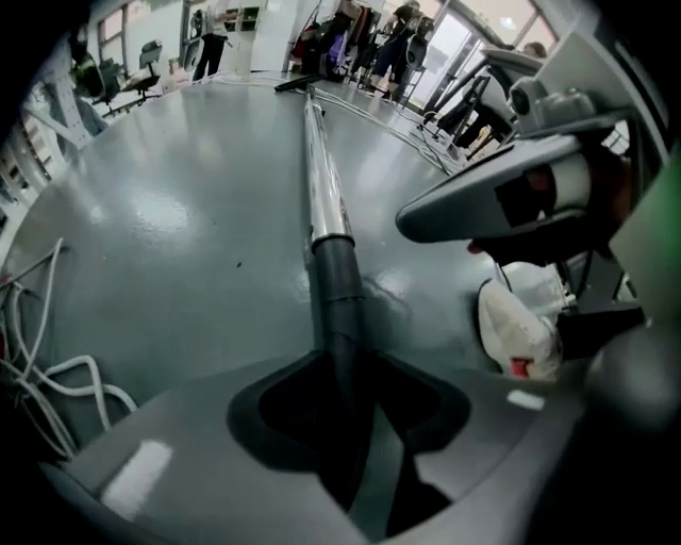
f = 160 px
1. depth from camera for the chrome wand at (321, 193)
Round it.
Its depth is about 14 cm.
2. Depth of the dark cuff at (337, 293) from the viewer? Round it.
11 cm or so.
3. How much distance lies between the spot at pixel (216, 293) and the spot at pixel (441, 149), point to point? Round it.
Just about 90 cm.
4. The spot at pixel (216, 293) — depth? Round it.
10 cm, roughly.
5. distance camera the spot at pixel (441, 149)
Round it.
Depth: 55 cm.
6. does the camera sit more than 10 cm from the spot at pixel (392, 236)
yes
